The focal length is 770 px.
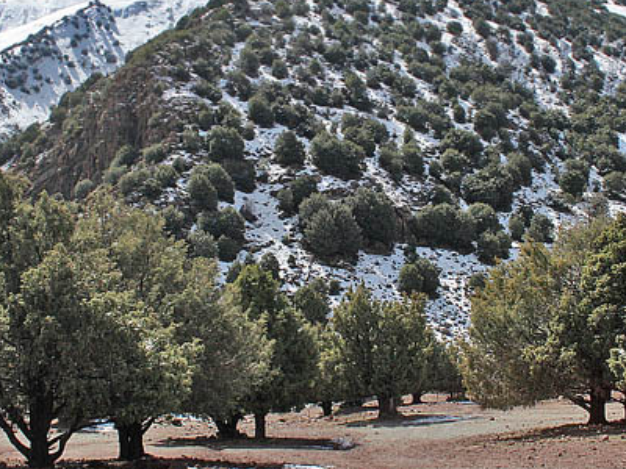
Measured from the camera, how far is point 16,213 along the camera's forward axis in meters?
20.4

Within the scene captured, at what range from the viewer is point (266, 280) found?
37481 millimetres

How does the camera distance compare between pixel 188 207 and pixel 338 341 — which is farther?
pixel 188 207

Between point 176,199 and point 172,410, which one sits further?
point 176,199

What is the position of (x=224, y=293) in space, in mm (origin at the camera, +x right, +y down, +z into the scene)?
(-3348, 2216, 29480)

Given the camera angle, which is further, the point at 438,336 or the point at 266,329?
the point at 438,336

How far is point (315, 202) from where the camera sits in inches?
3146

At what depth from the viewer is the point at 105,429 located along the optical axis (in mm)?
47545

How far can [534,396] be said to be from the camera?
28051 millimetres

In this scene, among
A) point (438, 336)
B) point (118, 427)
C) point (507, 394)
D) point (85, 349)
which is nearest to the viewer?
point (85, 349)

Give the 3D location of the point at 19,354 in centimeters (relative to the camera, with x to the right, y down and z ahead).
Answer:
(-662, 269, 1771)

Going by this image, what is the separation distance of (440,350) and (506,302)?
29692mm

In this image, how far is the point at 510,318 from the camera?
2938 centimetres

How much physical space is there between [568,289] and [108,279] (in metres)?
16.5

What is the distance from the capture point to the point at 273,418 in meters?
55.7

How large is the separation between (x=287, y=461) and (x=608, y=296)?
12.0 metres

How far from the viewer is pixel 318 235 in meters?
76.3

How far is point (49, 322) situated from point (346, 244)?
6054 centimetres

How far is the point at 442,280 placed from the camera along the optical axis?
76.8 meters

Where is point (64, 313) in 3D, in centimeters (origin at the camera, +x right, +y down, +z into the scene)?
(-574, 182, 1809)

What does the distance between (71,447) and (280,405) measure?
30.8ft

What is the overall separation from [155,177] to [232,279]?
2231cm

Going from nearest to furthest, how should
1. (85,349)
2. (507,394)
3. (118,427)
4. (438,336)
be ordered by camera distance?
(85,349), (118,427), (507,394), (438,336)
